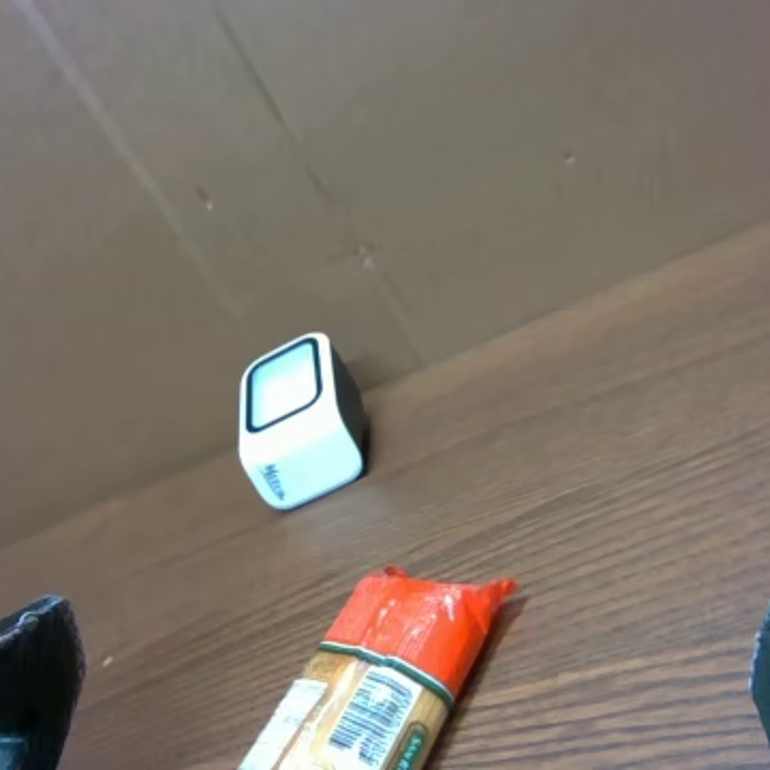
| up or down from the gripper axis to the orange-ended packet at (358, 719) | down |
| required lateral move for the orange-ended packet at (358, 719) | left |
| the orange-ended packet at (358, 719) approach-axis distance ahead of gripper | 13.4 centimetres |
